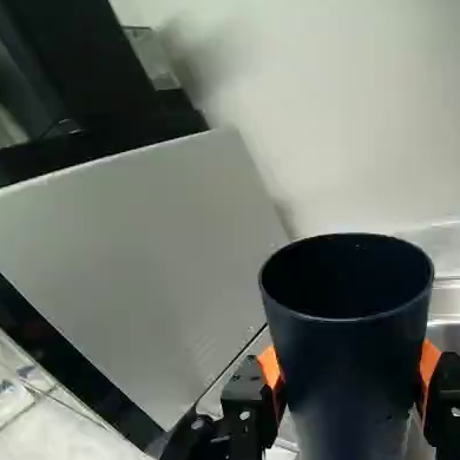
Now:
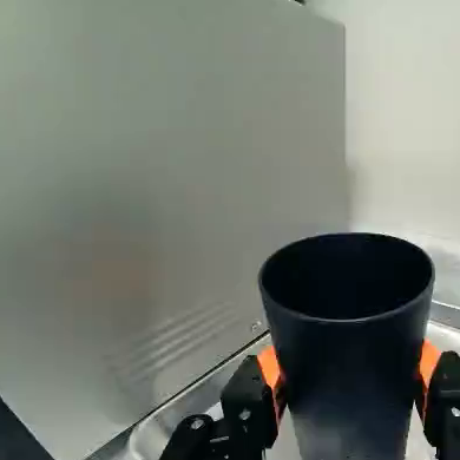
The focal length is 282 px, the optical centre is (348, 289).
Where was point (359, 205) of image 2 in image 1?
[299, 223]
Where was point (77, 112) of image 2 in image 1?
[116, 248]
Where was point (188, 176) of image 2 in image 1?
[176, 255]
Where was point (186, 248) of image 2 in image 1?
[189, 294]
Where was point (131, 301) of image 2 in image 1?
[171, 331]
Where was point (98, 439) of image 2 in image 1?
[178, 411]
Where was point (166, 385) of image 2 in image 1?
[206, 375]
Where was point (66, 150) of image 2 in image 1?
[118, 267]
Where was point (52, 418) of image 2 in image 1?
[152, 401]
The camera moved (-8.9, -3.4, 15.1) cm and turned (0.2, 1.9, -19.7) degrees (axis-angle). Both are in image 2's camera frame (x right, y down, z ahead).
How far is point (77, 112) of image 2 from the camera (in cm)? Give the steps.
Same point in image 1: (116, 248)
Lens distortion: too large to triangulate
Depth ~ 14.3 cm
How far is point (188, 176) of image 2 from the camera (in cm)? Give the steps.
Same point in image 1: (176, 255)
Lens distortion: small
Without the rotation = (176, 255) rotated by (-0.2, -1.9, 19.7) degrees = (185, 197)
Shift in y = 197 - 176 = 21 px
Pixels from centre = 197 - 289 = -92 px
Depth = (focal length * move down - pixels from centre * move ahead) / shift = (282 * (-3.4) - (-92) * 15.1) / 21 = (-958.8 - (-1389.2)) / 21 = 430.4 / 21 = 20.5 cm
